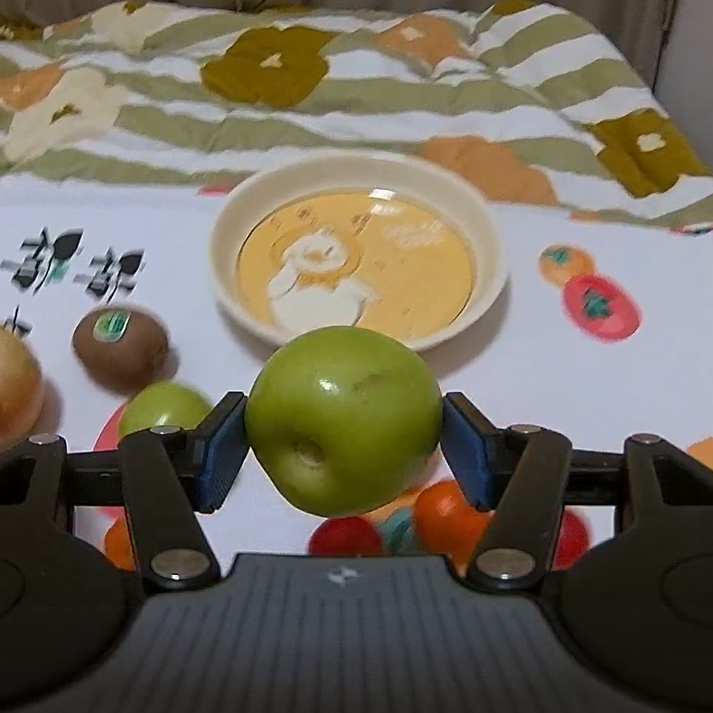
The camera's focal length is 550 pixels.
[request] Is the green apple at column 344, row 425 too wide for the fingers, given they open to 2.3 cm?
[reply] Yes
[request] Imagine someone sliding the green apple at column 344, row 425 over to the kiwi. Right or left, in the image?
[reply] Left
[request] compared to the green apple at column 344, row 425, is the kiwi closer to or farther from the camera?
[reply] Farther
